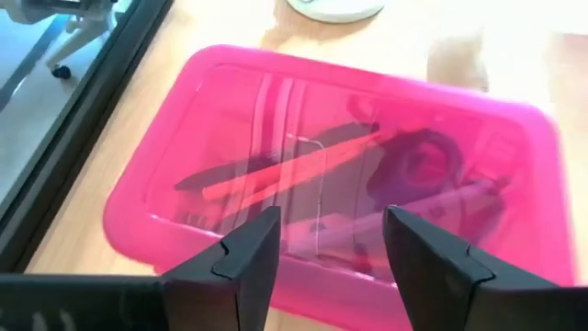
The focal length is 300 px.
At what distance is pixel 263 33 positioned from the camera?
259 mm

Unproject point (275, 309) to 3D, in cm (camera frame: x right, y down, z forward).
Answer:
(-1.1, 7.5, 15.7)

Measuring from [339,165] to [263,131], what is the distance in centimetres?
5.4

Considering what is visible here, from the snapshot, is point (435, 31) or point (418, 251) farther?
point (435, 31)

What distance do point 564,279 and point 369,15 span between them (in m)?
0.233

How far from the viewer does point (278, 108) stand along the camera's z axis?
0.195 meters

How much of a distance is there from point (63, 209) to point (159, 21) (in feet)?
0.588

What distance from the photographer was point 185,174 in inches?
7.00

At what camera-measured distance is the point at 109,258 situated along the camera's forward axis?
184 millimetres

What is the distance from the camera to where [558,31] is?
246 millimetres

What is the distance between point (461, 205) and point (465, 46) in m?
0.147

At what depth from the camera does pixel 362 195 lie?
181 millimetres

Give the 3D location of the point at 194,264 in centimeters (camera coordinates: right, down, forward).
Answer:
(-2.3, 2.1, 6.5)

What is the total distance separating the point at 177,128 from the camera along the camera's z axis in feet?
0.587

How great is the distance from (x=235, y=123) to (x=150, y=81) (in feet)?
0.341

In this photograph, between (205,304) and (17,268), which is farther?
(17,268)

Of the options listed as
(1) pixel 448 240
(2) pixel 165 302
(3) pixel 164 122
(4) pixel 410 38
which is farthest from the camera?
(4) pixel 410 38

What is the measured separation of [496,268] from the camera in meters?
0.060

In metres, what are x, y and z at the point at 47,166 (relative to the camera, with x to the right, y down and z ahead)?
(-0.167, -0.001, 0.197)

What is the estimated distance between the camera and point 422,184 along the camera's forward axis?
0.183 m

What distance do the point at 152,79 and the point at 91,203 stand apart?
0.108 meters

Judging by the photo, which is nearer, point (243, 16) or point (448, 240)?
point (448, 240)

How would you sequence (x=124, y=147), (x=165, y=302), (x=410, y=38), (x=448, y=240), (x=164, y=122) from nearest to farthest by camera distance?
1. (x=165, y=302)
2. (x=448, y=240)
3. (x=164, y=122)
4. (x=124, y=147)
5. (x=410, y=38)
